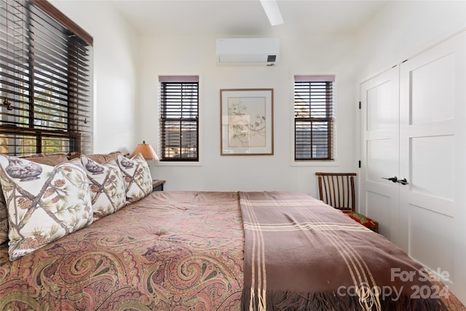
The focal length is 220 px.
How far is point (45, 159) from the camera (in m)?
1.28
